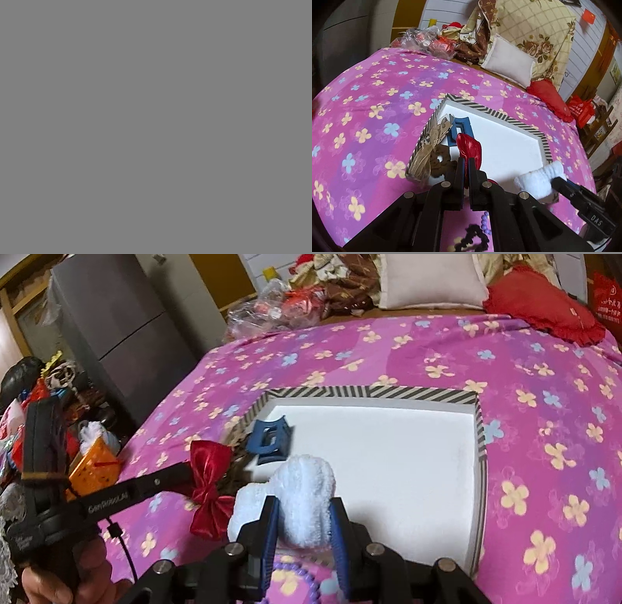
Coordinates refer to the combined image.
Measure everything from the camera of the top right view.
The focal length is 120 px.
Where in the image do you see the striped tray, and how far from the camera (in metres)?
[509, 142], 0.304 metres

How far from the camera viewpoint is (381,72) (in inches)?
13.20

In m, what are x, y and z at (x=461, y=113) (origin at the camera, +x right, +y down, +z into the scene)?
(-0.016, -0.044, 0.312)

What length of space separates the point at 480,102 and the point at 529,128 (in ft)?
0.564

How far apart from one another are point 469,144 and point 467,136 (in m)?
0.010

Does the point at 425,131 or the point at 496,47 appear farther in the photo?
the point at 496,47

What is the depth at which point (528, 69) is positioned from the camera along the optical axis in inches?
30.88

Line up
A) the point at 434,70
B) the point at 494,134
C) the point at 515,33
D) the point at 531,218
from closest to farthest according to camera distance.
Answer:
1. the point at 531,218
2. the point at 494,134
3. the point at 434,70
4. the point at 515,33

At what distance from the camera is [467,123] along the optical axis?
0.261 metres

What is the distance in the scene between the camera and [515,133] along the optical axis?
336 millimetres

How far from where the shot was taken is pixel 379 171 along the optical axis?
159mm

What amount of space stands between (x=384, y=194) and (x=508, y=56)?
3.293 ft

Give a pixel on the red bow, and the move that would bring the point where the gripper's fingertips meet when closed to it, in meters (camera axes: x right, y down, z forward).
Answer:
[470,149], offset (0.004, -0.013, 0.006)

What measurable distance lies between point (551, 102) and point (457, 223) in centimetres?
82.6

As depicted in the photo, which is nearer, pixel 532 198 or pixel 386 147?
pixel 532 198

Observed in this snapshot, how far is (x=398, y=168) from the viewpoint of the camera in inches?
6.99

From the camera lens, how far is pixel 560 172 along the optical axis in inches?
4.88

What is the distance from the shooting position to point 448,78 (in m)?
0.435

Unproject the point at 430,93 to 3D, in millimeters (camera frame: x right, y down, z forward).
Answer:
(-111, -110, 336)
